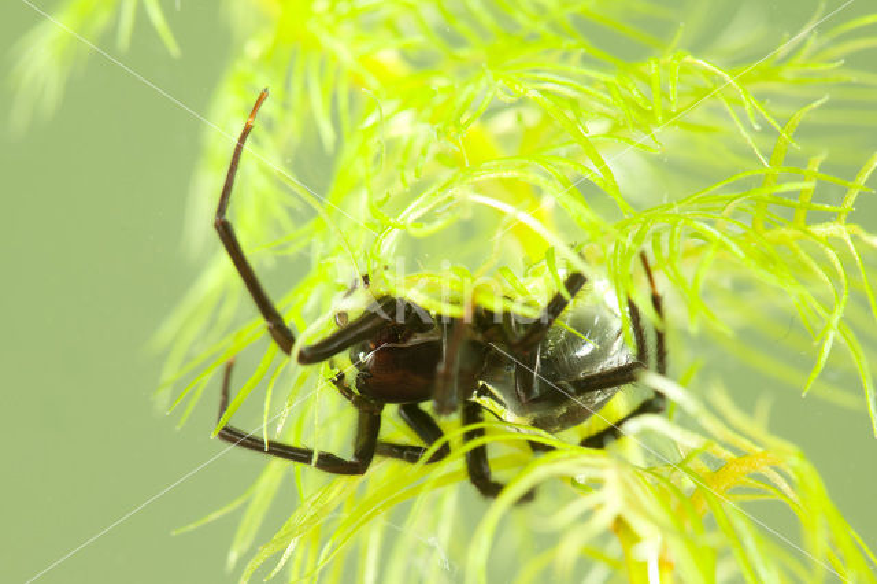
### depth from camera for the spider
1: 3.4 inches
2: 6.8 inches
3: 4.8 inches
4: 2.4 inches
4: 2.4 inches

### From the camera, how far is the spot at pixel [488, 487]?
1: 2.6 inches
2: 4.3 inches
1: 2.6 inches

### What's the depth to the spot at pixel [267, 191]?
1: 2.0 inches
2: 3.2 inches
2: 3.2 inches

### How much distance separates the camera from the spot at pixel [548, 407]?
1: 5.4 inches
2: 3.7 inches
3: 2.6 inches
3: 2.6 inches

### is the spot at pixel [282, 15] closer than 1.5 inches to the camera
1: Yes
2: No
2: No

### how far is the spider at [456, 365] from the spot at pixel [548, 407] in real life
0.3 inches

